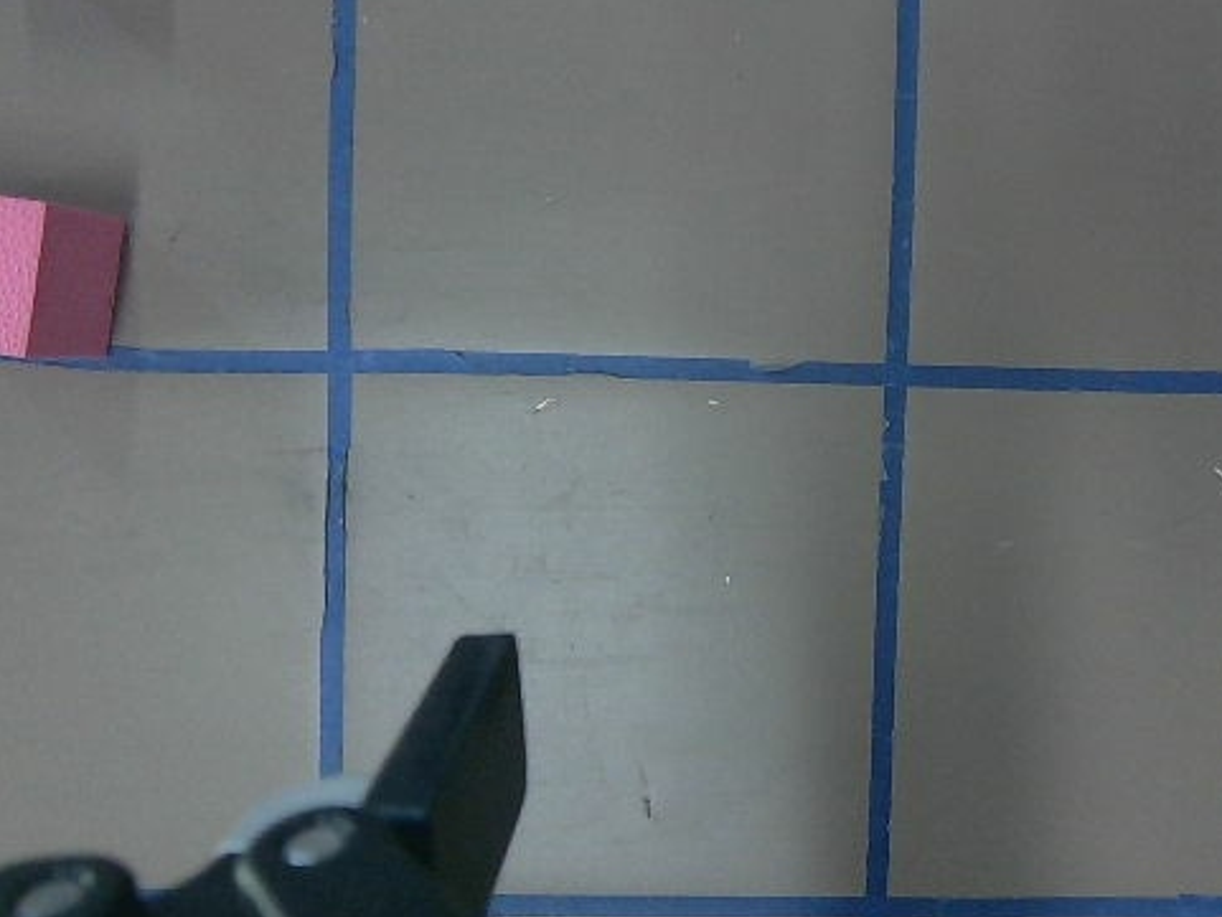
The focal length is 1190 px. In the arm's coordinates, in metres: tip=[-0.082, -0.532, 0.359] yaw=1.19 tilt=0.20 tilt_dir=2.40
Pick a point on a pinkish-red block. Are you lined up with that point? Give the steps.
Pinkish-red block: pixel (39, 265)
Going straight down, the gripper lands at: (778, 444)
Gap right in the picture ≈ -0.280 m
Gap up in the picture ≈ 0.076 m
Picture right, in the arm's axes = (cos(yaw), sin(yaw)) = (cos(1.19), sin(1.19)) = (0.372, 0.928)
Picture up, in the arm's axes = (-sin(yaw), cos(yaw)) = (-0.928, 0.372)
Move = gap right * picture right + gap up * picture up = -0.280 * (0.372, 0.928) + 0.076 * (-0.928, 0.372) = (-0.175, -0.232) m
Target = tip + move = (-0.082, -0.532) + (-0.175, -0.232) = (-0.257, -0.764) m
Length of the move = sqrt((-0.175)^2 + (-0.232)^2) = 0.291 m
Lined up (within 0.02 m)? 0.291 >= 0.02, so no
